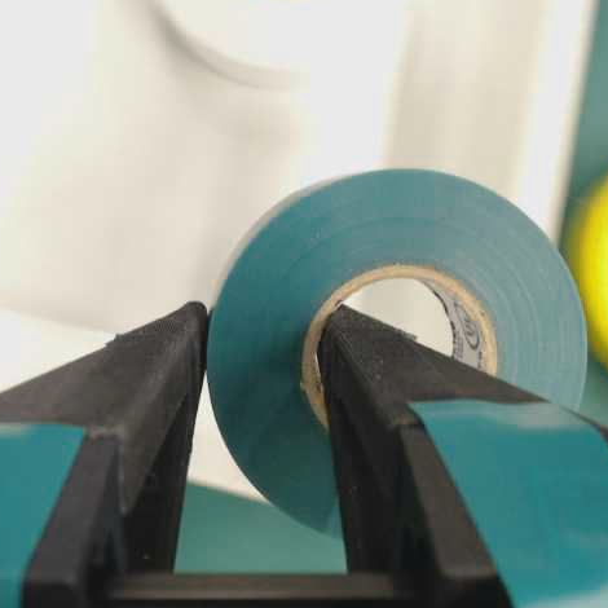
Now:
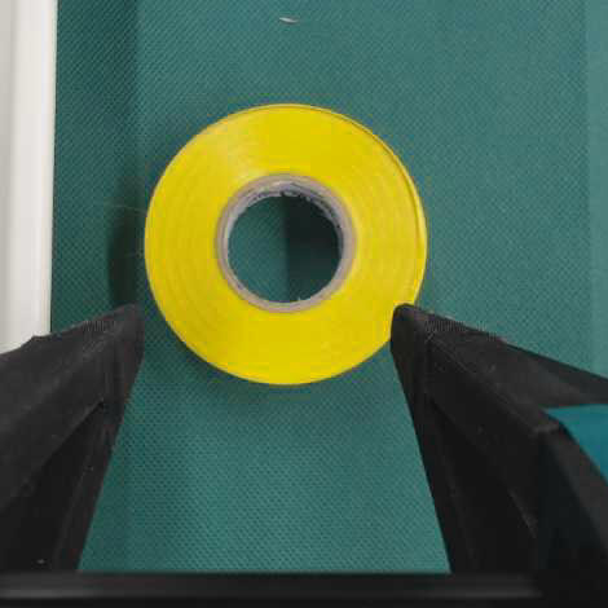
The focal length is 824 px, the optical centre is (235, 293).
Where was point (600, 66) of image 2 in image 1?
out of view
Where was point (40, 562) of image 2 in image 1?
on the gripper
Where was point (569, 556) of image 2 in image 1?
on the gripper
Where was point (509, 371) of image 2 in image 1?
on the gripper
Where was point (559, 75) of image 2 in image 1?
out of view
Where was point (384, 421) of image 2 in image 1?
out of view
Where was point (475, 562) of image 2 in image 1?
on the gripper
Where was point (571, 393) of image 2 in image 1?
on the gripper
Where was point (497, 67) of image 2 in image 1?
out of view
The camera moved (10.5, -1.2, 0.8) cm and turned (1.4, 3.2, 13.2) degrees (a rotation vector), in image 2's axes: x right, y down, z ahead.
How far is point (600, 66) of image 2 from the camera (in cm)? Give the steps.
Same point in image 1: out of view, so can't triangulate
Estimated depth: about 23.4 cm
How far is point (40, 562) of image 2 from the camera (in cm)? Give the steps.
Same point in image 1: it moves with the camera, so can't triangulate
Estimated depth: about 12.3 cm
